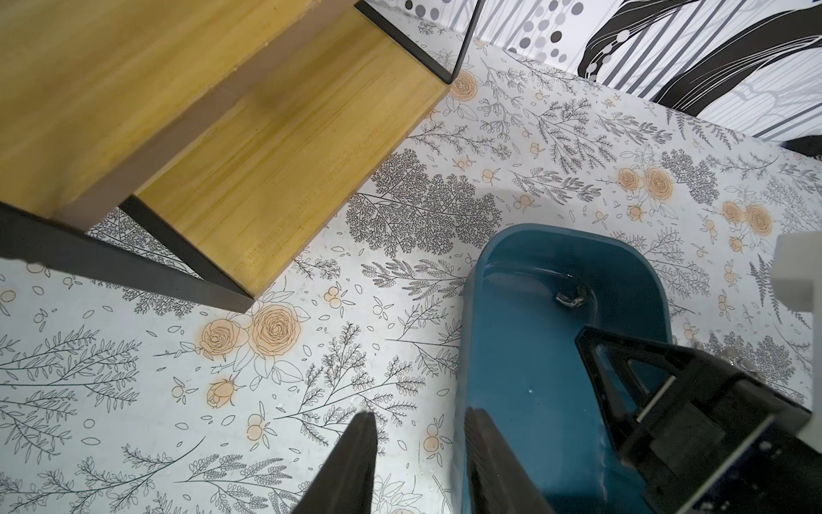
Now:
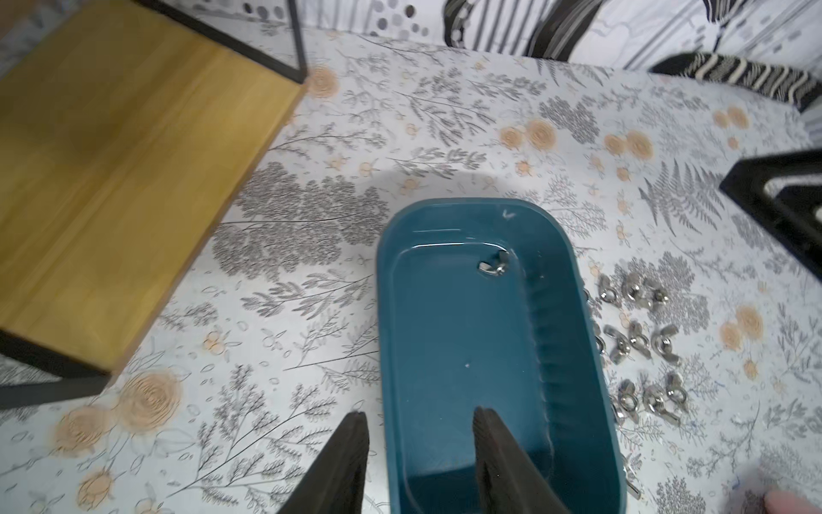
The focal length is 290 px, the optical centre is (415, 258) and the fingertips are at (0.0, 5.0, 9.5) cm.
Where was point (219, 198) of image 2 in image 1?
[362, 171]
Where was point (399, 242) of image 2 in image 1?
[498, 255]
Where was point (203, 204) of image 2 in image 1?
[348, 172]
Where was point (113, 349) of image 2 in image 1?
[259, 277]
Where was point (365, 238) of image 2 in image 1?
[476, 240]
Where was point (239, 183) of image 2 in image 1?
[379, 162]
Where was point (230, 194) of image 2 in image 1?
[370, 170]
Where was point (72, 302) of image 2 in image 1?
[236, 229]
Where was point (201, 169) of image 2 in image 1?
[352, 141]
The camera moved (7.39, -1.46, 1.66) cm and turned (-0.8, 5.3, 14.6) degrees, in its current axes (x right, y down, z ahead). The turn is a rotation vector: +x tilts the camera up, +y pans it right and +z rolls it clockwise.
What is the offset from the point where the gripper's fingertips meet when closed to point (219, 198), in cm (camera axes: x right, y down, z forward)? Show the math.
Same point in image 1: (362, 171)
Lens distortion: small
Corrected for the turn = (362, 171) rotated by (0.8, -5.3, -14.6) degrees = (312, 185)
Parallax in x = 312 − 219 = 93 px
Pixels from centre = 312 − 415 = -103 px
Depth = (focal length × move right − pixels from centre × move ahead) ÷ parallax = (290 × 7.39 − (-103) × 1.66) ÷ 93 = (2143.1 − (-170.98)) ÷ 93 = 2314.08 ÷ 93 = 24.9 cm
Right of the camera ≈ -16.9 cm
Down from the camera ≈ -4.8 cm
Offset = (right, down, depth) − fingertips = (-16.9, -4.8, 24.9) − (0.0, 5.0, 9.5) = (-16.9, -9.8, 15.4) cm
If I closed now, would that point be between the fingertips? no
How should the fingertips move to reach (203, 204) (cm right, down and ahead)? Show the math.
Same point in image 1: (348, 172)
Lens distortion: small
Corrected for the turn = (348, 172) rotated by (0.8, -5.3, -14.6) degrees = (298, 189)
Parallax in x = 298 − 203 = 95 px
Pixels from centre = 298 − 415 = -117 px
Depth = (focal length × move right − pixels from centre × move ahead) ÷ parallax = (290 × 7.39 − (-117) × 1.66) ÷ 95 = (2143.1 − (-194.22)) ÷ 95 = 2337.32 ÷ 95 = 24.6 cm
Right of the camera ≈ -18.1 cm
Down from the camera ≈ -4.3 cm
Offset = (right, down, depth) − fingertips = (-18.1, -4.3, 24.6) − (0.0, 5.0, 9.5) = (-18.1, -9.3, 15.1) cm
If I closed now, would that point be between the fingertips? no
